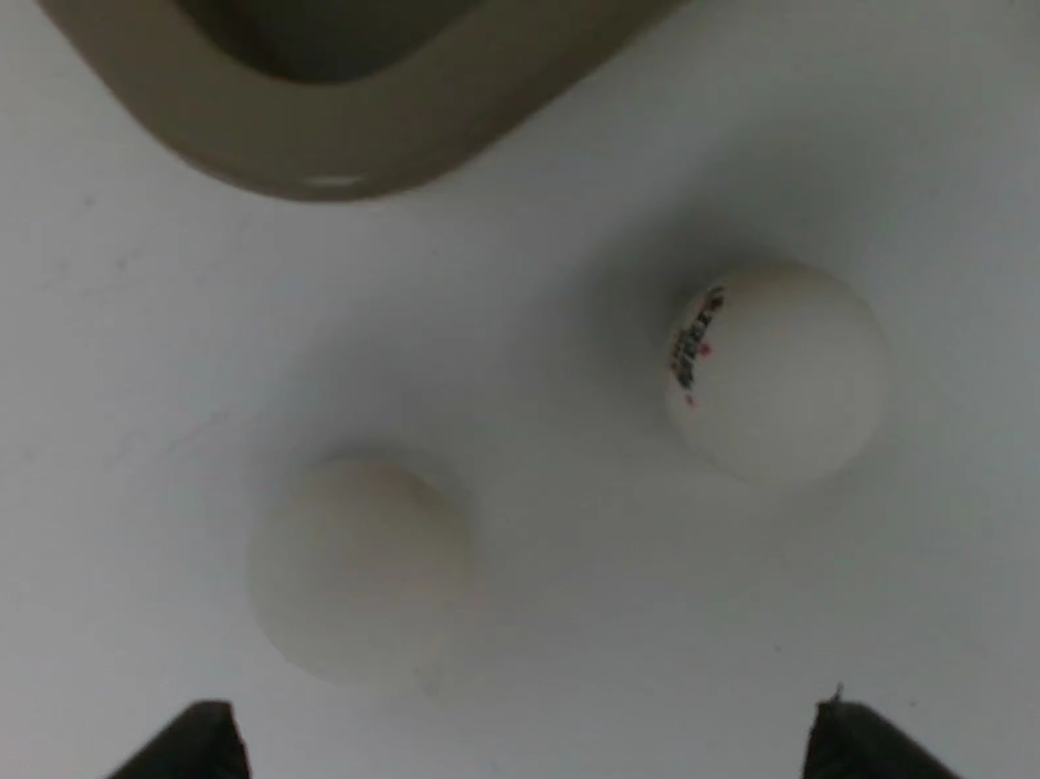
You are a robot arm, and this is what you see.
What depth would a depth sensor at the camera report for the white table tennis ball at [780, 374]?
203 mm.

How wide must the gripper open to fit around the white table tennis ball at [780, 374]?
39 mm.

